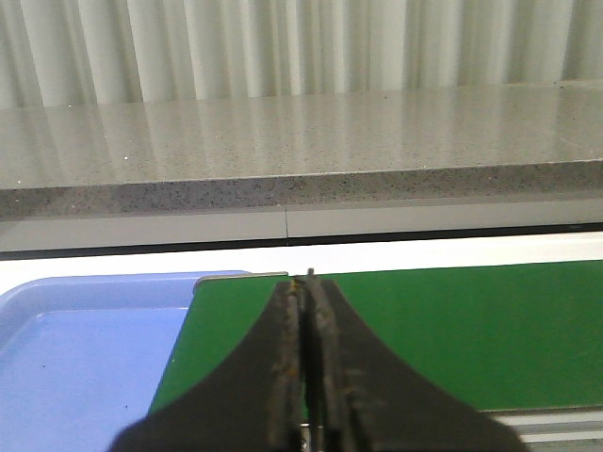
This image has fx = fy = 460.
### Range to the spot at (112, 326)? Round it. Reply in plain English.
44 centimetres from the camera.

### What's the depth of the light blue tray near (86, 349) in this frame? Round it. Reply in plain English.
About 42 centimetres.

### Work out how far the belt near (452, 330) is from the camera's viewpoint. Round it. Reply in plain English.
Estimated at 31 centimetres.

